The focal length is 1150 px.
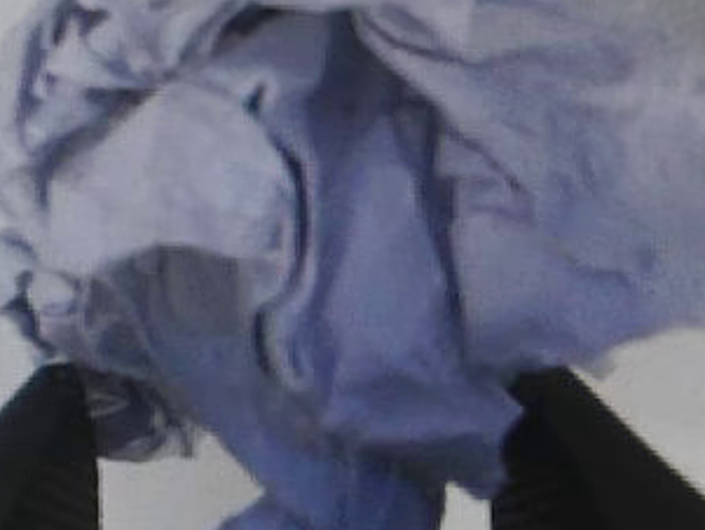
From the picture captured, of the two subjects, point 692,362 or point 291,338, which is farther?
point 692,362

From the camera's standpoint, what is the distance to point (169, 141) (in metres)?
0.092

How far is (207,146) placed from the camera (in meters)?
0.091

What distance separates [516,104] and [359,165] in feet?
0.046

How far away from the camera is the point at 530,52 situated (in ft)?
0.311

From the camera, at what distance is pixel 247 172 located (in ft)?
0.299

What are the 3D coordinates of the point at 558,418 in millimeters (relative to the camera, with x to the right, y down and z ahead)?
(18, 13, 104)

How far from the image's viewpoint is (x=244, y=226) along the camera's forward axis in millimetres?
92

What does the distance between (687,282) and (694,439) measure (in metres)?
0.050

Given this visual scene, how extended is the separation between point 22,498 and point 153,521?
5.2 cm

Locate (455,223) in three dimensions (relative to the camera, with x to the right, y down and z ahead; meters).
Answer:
(0.008, -0.003, 0.095)

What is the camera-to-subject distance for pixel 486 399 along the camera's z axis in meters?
0.098

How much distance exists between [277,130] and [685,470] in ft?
0.258

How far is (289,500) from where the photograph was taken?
0.098m

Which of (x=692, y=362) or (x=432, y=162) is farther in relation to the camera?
(x=692, y=362)

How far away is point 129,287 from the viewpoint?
9.7cm

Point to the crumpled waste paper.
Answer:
[343, 202]
